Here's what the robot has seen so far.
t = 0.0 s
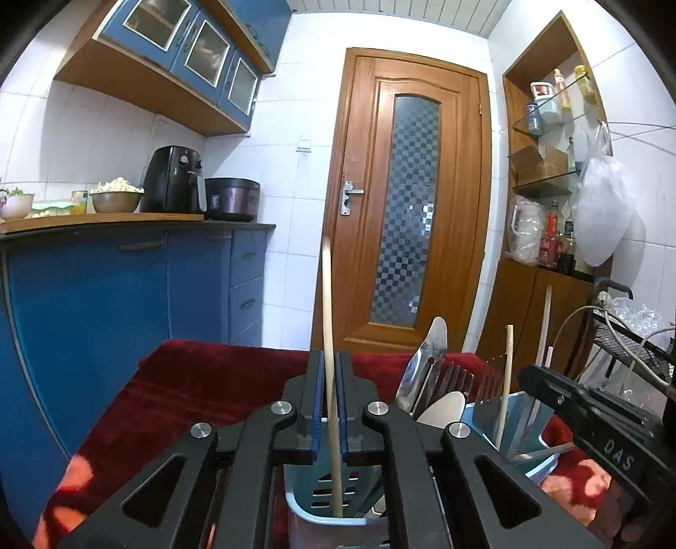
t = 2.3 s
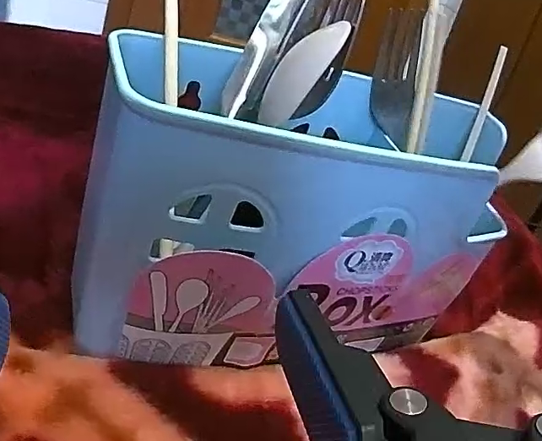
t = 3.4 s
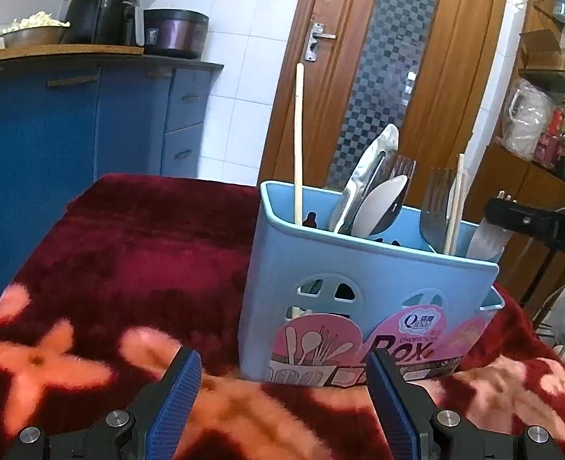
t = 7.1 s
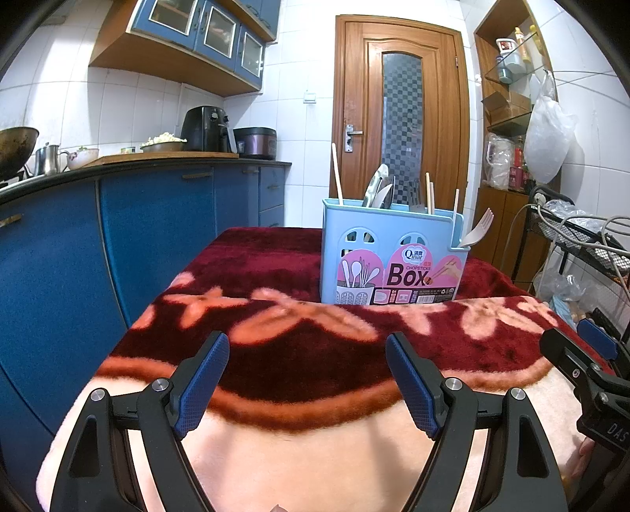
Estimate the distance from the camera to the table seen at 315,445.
11.6 cm
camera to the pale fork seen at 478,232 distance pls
24.3 cm
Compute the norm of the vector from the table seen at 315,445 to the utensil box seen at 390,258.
19.9 cm
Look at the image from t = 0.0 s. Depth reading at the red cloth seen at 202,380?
28.8 cm
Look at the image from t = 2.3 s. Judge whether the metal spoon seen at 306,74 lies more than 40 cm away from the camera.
nope
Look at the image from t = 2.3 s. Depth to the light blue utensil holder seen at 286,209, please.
16.8 cm
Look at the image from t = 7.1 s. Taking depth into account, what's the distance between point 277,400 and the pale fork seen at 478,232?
28.2 cm
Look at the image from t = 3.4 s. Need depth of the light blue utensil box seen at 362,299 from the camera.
16.6 cm
